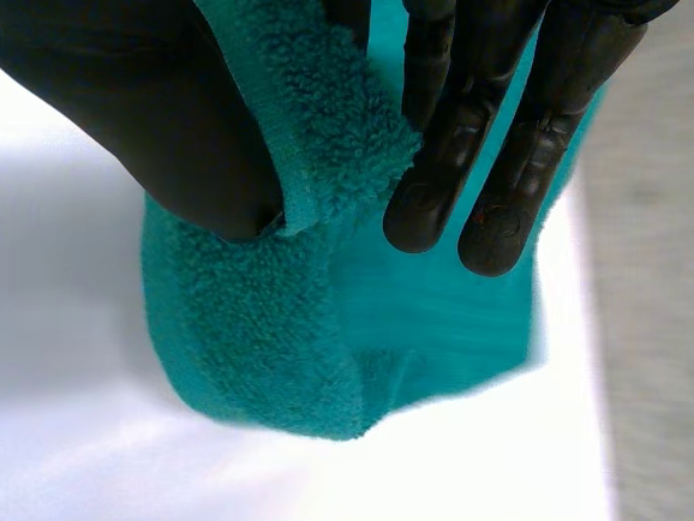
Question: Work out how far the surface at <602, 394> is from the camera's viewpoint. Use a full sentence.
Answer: The depth of the surface at <602, 394> is 56.5 cm.

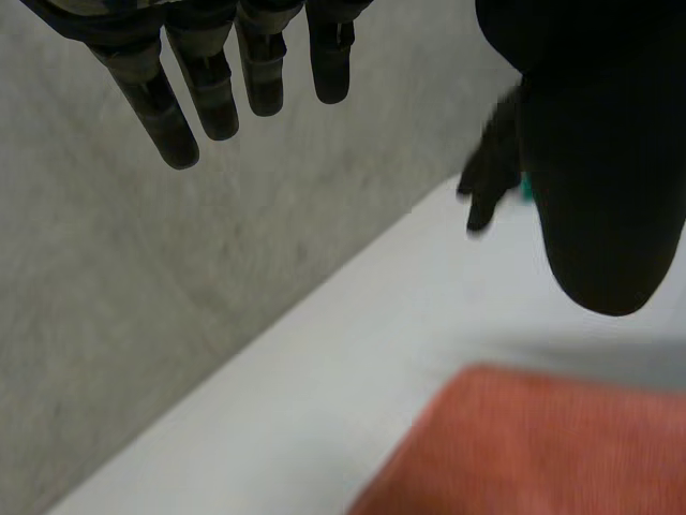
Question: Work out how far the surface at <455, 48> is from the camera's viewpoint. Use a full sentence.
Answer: The depth of the surface at <455, 48> is 100.7 cm.

